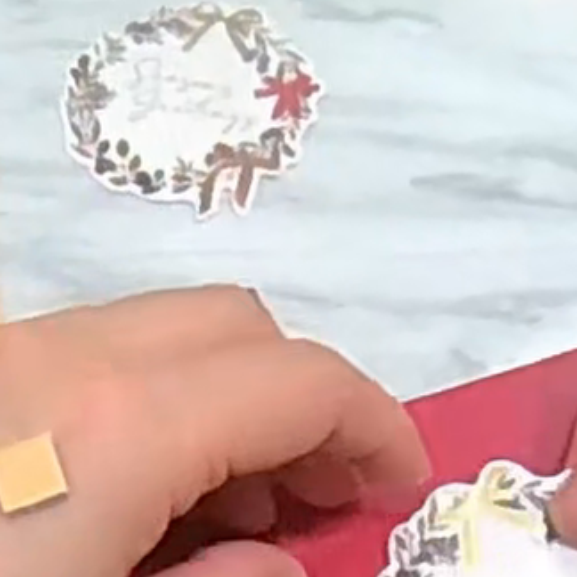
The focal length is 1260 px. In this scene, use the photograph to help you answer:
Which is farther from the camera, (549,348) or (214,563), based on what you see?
(549,348)

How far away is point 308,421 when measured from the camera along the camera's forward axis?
0.740 feet

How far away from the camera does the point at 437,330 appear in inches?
12.06

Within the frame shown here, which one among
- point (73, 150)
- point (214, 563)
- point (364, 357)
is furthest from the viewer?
point (73, 150)

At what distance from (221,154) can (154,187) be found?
2.0cm

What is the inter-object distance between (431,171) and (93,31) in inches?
4.22

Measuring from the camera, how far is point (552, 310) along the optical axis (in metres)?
0.311

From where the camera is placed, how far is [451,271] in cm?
31.5

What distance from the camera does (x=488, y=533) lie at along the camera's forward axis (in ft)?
0.893

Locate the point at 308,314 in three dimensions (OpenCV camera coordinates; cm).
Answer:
(0.5, 0.6, 30.8)

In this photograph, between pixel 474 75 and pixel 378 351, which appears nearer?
pixel 378 351

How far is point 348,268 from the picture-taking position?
315mm

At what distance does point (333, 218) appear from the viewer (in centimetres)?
32.5

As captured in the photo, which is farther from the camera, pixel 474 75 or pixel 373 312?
pixel 474 75

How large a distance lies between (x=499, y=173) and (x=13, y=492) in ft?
0.594

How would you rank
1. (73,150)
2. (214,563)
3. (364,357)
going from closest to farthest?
(214,563)
(364,357)
(73,150)

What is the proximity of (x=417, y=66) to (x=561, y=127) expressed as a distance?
0.043 m

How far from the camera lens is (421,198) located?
1.077 feet

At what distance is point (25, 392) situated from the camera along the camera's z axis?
0.204 meters

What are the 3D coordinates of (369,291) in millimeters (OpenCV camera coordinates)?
(20, 1, 311)

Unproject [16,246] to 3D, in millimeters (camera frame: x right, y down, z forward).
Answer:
(-70, -11, 322)

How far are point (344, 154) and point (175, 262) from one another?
0.055 meters

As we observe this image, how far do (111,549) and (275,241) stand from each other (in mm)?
132
